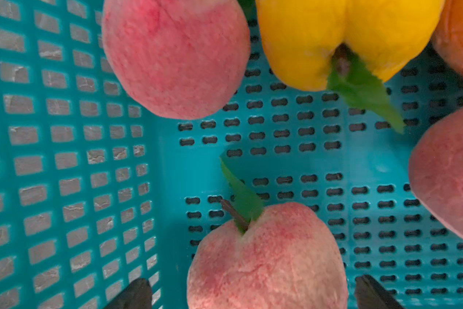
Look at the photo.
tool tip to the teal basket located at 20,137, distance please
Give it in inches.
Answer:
Around 4.1 inches to the teal basket located at 20,137.
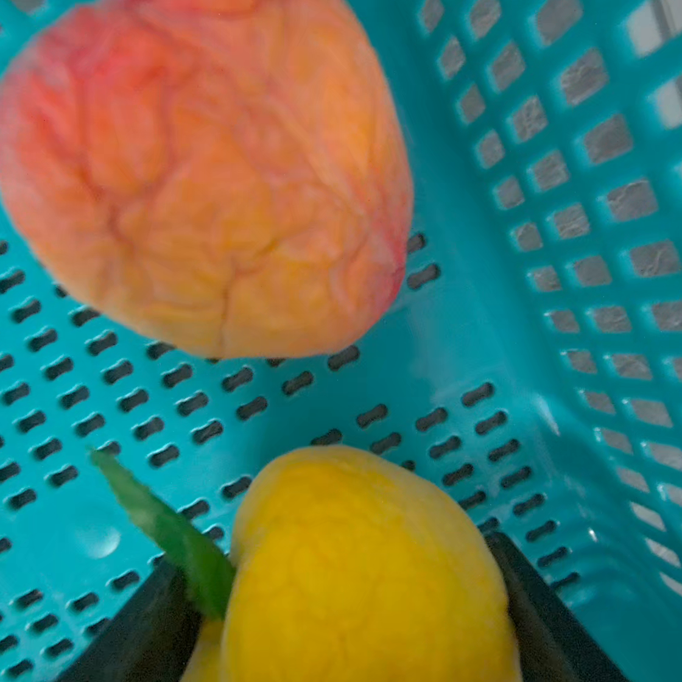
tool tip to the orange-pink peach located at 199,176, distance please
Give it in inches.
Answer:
Around 3.3 inches to the orange-pink peach located at 199,176.
